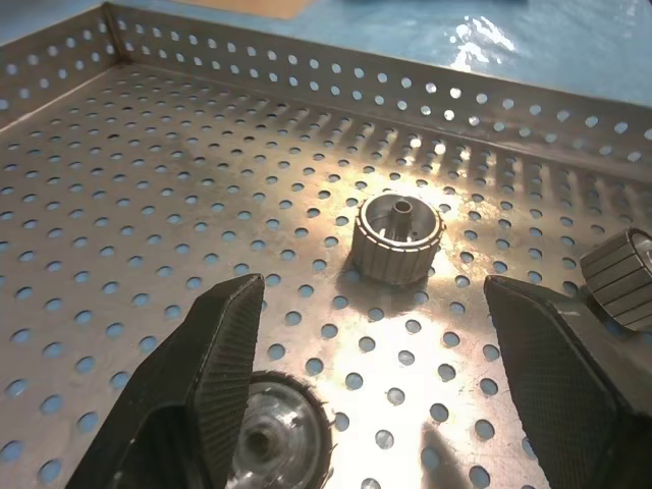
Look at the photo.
To grasp the metal roller at pixel (399, 228), the gripper must open about 34 mm.
Seen from the camera, the metal roller at pixel (399, 228) lies at a depth of 169 mm.
